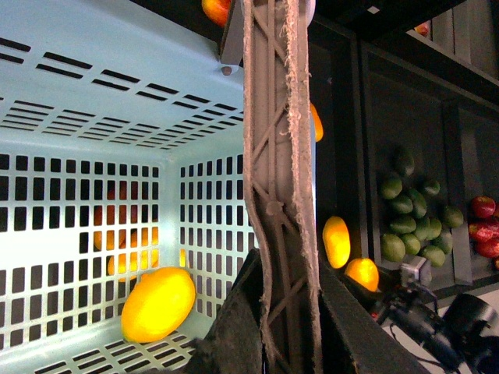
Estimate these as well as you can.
Suppose a caption reads 'the handle appears on the right side of the lemon'. Is the caption in error?
=> no
Which is safer from a crop that removes the top part of the photo, the lemon or the handle?
=> the lemon
Which way, left or right, should the view swing so the shot moves off the handle and onto the lemon?
=> left
Suppose a cable pulls the handle and the lemon toward the lens at the same speed. Does the handle arrive first?
=> yes
Measuring in pixels up from the bottom edge of the photo, is the lemon at a lesser height than the handle?
=> yes
